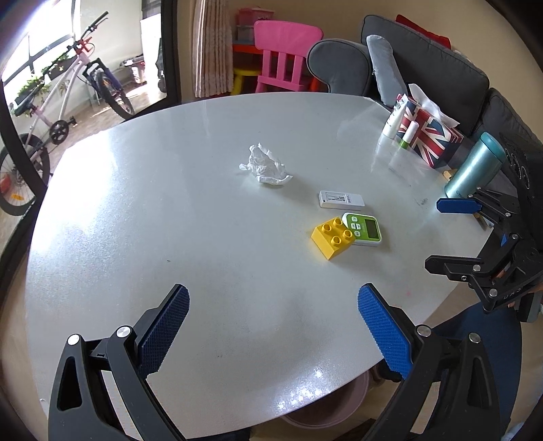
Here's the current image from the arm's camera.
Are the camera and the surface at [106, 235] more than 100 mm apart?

yes

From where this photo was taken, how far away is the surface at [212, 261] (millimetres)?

191

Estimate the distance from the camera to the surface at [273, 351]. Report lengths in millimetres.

152

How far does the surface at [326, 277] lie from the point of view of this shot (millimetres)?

194

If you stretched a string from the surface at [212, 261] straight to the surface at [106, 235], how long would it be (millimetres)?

141

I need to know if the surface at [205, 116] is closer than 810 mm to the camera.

yes

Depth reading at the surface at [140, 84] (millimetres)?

1539

